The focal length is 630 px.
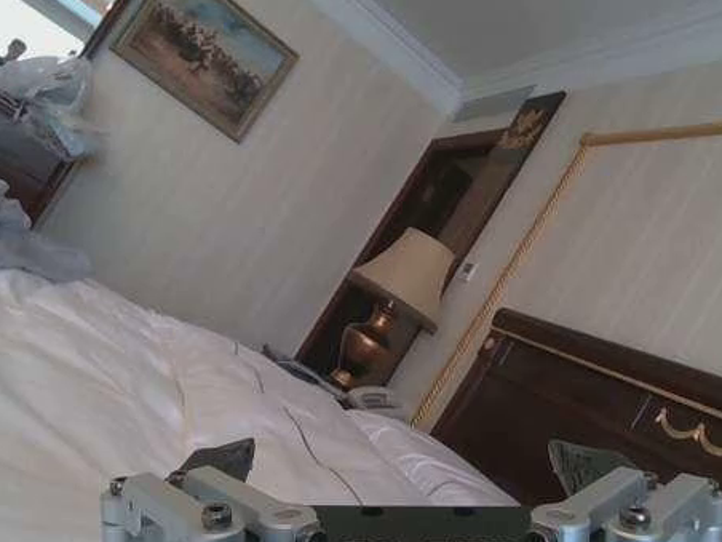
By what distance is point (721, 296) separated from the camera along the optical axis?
155.8 cm

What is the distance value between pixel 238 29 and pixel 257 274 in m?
1.296

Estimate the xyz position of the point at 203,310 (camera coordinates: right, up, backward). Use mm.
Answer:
(-867, -222, -3475)

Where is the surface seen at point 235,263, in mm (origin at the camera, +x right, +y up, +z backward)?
(-694, 42, -3505)

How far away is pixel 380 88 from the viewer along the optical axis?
3674 millimetres

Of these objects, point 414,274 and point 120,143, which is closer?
point 414,274

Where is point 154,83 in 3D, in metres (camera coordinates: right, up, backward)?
(-1.050, 0.948, -3.258)

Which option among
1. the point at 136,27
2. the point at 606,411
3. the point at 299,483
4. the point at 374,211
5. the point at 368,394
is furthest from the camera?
the point at 374,211

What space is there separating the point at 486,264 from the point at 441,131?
1.460m

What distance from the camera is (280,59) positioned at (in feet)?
11.334

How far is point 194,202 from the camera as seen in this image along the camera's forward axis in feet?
11.131

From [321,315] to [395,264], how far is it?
1296 mm

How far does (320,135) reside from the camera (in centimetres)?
358.5

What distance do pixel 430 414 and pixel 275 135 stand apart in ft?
6.274

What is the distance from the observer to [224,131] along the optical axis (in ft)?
11.148

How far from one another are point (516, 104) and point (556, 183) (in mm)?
837

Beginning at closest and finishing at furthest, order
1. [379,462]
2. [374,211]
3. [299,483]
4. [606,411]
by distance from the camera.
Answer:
1. [299,483]
2. [379,462]
3. [606,411]
4. [374,211]

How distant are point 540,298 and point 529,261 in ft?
0.725

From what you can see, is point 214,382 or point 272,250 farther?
point 272,250

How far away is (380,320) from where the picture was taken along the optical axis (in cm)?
251.3

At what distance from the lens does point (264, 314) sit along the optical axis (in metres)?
3.587

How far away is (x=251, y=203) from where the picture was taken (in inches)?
137.70

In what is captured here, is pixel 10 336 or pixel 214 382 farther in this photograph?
pixel 214 382
